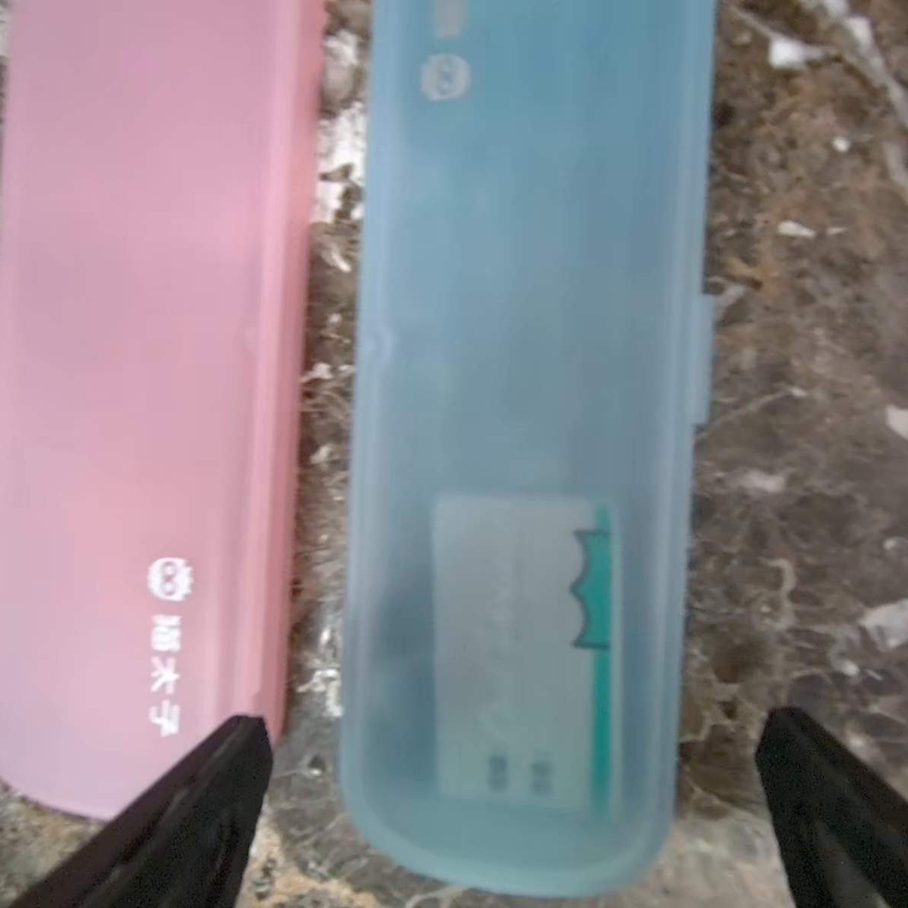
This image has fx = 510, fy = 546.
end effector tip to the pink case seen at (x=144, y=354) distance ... 4.5 inches
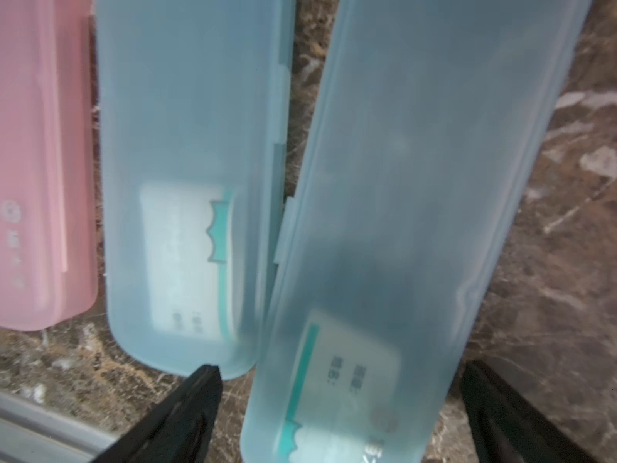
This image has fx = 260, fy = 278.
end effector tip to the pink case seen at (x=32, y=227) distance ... 5.7 inches
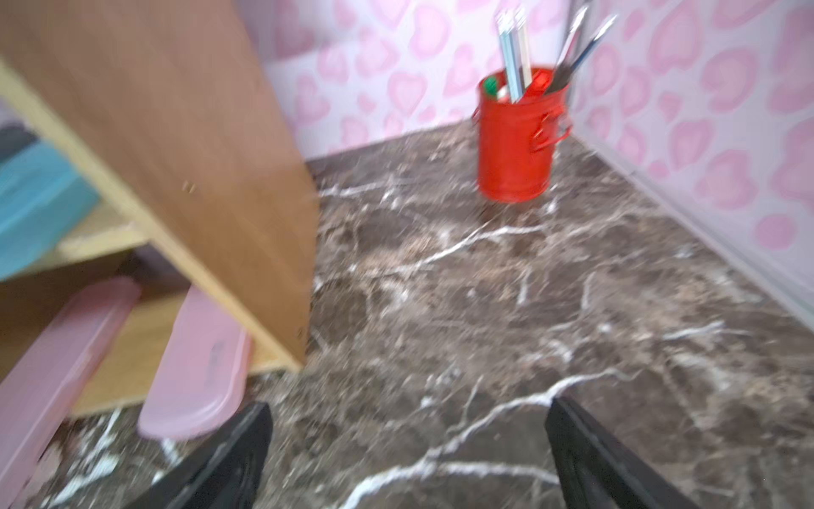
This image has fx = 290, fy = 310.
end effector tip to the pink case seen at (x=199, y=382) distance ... 8.8 inches
